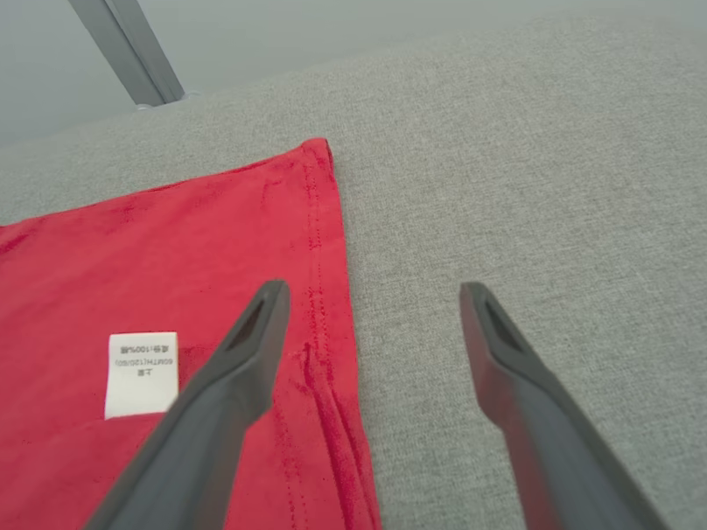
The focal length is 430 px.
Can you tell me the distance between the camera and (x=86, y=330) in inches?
8.09

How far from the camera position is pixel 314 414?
158 mm

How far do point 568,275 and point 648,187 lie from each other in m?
0.071

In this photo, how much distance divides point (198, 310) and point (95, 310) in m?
0.055

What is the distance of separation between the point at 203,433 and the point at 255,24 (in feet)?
2.097

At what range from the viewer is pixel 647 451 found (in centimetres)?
14.1

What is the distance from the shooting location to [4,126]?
2.093 feet

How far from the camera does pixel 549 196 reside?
21.2 cm

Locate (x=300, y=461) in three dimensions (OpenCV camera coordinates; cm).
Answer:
(-1.8, 6.9, 15.1)

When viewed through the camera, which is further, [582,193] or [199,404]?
[582,193]

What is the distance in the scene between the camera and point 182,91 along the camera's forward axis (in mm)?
642

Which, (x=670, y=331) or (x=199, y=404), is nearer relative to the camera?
(x=199, y=404)

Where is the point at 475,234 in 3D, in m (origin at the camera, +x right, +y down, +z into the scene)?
(0.058, -0.014, 0.204)

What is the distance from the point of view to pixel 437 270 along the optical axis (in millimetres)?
195

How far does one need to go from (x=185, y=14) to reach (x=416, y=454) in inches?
24.65

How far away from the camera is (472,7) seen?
23.90 inches

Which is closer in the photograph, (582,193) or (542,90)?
(582,193)

